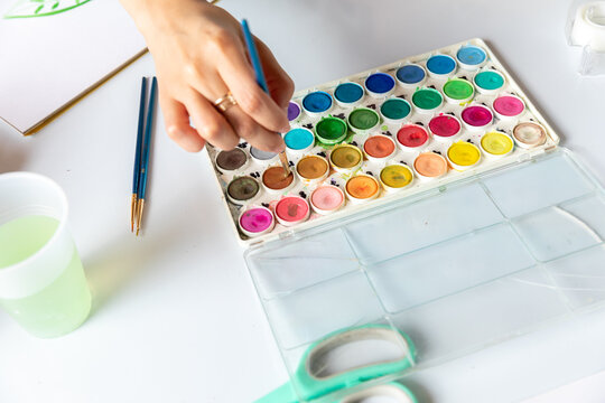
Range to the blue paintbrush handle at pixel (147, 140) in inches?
33.0
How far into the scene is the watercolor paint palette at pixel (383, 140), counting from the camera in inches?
31.8
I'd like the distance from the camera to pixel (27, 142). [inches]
33.6
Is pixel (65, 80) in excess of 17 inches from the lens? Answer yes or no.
yes
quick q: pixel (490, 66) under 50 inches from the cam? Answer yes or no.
yes
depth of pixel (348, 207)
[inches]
30.5
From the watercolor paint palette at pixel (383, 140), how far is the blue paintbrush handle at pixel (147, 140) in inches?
8.2
